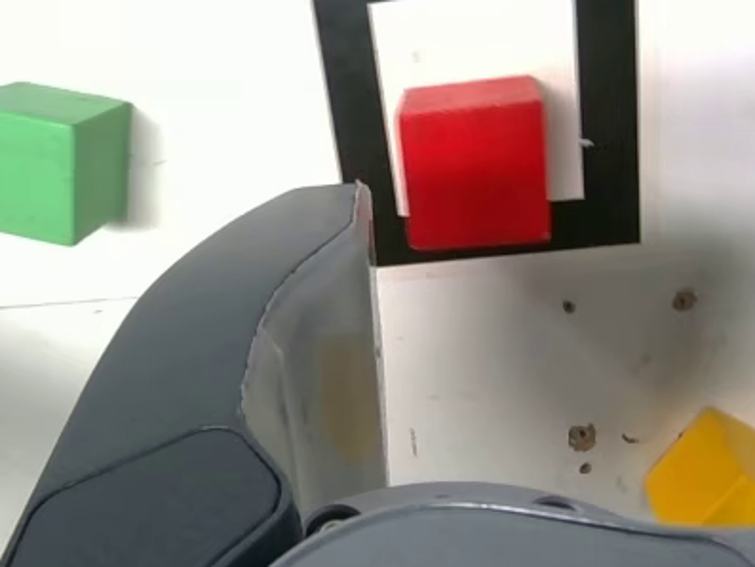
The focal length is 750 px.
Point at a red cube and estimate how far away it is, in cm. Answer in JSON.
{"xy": [472, 137], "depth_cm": 20.2}
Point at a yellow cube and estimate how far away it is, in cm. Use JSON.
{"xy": [727, 474], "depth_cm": 24.2}
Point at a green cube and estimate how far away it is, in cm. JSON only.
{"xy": [37, 151], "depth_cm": 22.2}
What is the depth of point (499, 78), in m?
0.231
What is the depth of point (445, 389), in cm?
28.1
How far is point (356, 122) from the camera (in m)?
0.246
